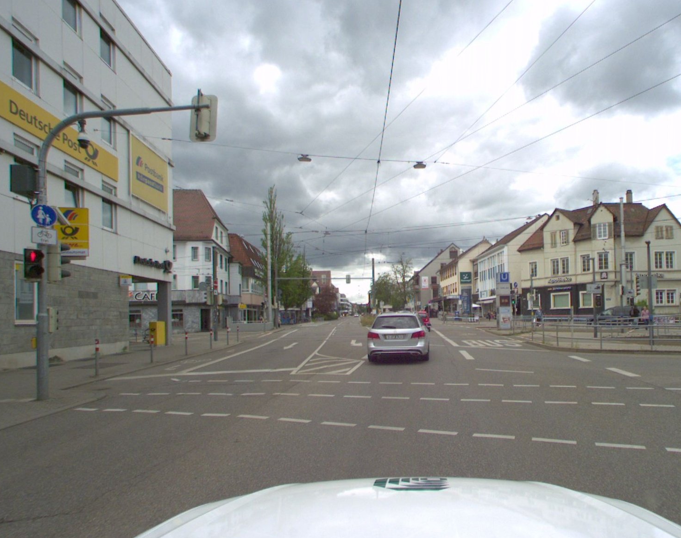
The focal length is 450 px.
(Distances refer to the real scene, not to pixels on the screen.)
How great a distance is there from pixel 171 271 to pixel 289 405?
20.8m

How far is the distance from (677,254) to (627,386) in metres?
45.5

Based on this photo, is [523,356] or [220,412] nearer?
[220,412]

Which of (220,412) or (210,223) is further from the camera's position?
(210,223)

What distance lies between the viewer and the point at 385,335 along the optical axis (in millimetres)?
12236

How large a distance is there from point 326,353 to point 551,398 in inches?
418

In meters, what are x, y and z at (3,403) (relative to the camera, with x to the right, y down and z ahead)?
(-5.99, 2.45, 8.92)

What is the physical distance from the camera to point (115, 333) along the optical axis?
20.3 metres

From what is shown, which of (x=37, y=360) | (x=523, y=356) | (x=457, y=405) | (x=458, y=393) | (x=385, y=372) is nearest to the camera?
(x=457, y=405)

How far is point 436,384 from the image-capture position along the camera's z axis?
8745 mm

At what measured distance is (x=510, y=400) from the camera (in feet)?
22.8

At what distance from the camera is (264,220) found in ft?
206

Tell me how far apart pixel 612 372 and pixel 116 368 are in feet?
44.9

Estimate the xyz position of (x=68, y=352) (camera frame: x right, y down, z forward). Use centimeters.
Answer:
(-933, 296, 1710)

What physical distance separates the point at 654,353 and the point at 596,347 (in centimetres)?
262

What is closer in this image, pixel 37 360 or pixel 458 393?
pixel 458 393

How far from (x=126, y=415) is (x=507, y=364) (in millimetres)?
8731

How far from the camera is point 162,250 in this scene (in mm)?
25375

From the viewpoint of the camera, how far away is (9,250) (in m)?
14.8

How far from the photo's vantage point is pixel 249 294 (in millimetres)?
68510

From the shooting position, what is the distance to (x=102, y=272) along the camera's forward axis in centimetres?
1956

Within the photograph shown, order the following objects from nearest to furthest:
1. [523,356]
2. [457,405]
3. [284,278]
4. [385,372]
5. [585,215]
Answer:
[457,405]
[385,372]
[523,356]
[585,215]
[284,278]

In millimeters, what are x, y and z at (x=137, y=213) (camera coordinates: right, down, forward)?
(-9147, -2441, 22675)
